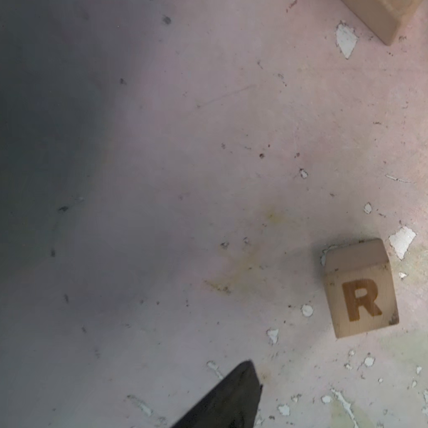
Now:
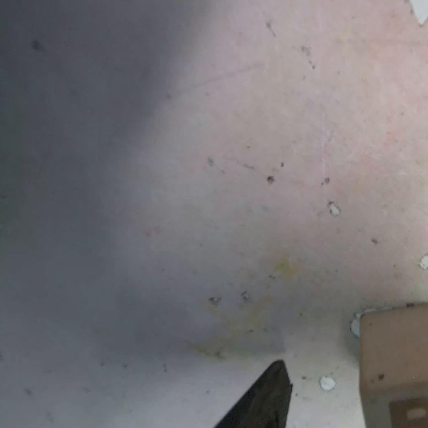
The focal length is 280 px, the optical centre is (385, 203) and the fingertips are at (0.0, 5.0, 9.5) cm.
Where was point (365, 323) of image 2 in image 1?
[329, 254]
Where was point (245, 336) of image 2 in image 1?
[246, 273]
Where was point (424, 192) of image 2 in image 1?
[361, 159]
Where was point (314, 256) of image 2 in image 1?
[292, 208]
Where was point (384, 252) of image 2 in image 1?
[339, 202]
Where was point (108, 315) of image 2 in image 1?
[149, 260]
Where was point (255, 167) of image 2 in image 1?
[251, 148]
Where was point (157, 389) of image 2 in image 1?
[180, 322]
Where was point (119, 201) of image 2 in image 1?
[163, 175]
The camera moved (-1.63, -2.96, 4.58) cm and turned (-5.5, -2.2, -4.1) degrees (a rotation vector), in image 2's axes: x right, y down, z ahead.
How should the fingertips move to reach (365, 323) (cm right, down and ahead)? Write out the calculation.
Same point in image 1: (329, 254)
Lens distortion: small
Corrected for the turn = (329, 254) rotated by (5.5, 2.2, 4.1) degrees = (338, 223)
Disparity in y = 223 - 323 = -100 px
Pixels from centre = 223 - 203 = 20 px
Depth = (focal length * move down - pixels from centre * move ahead) / disparity = (280 * (-2.96) - 20 * 4.58) / (-100) = (-828.8 - 91.6) / (-100) = -920.4 / (-100) = 9.2 cm
Right of the camera ~ -0.7 cm
Down from the camera ~ 3.7 cm
From the fingertips = (right, down, depth) - fingertips = (-0.7, 3.7, 9.2) - (0.0, 5.0, 9.5) = (-0.7, -1.3, -0.3) cm
Would closing now pinch that exact spot? maybe
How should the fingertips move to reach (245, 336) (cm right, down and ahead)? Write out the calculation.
Same point in image 1: (246, 273)
Lens distortion: small
Corrected for the turn = (246, 273) rotated by (5.5, 2.2, 4.1) degrees = (258, 235)
Disparity in y = 235 - 336 = -101 px
Pixels from centre = 235 - 203 = 32 px
Depth = (focal length * move down - pixels from centre * move ahead) / disparity = (280 * (-2.96) - 32 * 4.58) / (-101) = (-828.8 - 146.56) / (-101) = -975.36 / (-101) = 9.7 cm
Right of the camera ~ -4.8 cm
Down from the camera ~ 4.3 cm
From the fingertips = (right, down, depth) - fingertips = (-4.8, 4.3, 9.7) - (0.0, 5.0, 9.5) = (-4.8, -0.7, 0.2) cm
Would closing now pinch that exact spot? maybe
